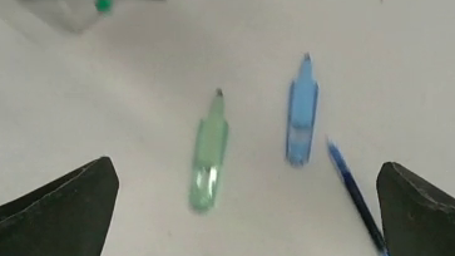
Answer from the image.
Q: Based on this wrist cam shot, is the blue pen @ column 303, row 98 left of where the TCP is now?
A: No
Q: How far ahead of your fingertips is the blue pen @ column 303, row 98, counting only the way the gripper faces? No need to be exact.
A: 22 centimeters ahead.
